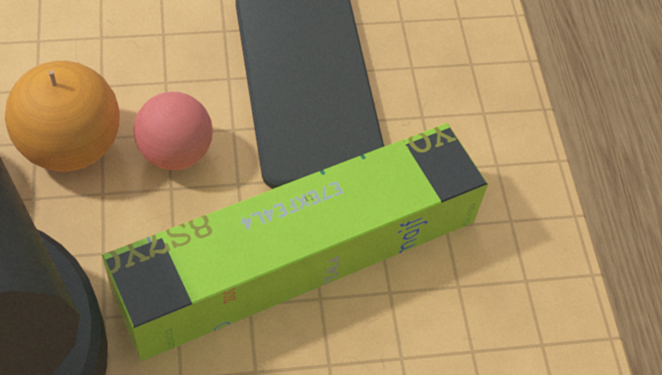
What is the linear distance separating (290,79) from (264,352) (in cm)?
16.9

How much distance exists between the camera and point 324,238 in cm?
49.8

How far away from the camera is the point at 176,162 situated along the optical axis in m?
0.539

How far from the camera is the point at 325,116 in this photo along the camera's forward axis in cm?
57.9

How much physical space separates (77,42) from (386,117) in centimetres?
19.1

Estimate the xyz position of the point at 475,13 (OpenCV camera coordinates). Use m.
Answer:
(0.091, -0.110, 0.639)

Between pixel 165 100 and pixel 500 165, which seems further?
pixel 500 165

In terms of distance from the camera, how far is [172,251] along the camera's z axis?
0.489 m

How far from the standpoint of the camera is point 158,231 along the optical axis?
21.31 inches

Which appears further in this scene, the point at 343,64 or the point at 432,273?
the point at 343,64

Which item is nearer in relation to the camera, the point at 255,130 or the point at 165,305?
the point at 165,305

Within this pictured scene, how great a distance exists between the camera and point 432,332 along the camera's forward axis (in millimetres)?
520

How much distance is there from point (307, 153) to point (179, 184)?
7.3cm

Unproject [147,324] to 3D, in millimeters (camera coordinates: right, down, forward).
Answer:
(-86, 64, 471)

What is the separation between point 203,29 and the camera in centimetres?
61.8

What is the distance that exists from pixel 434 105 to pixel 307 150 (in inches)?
3.39

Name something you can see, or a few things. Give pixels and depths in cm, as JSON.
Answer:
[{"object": "box", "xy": [292, 239], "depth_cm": 49.7}]

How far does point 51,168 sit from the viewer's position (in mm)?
535
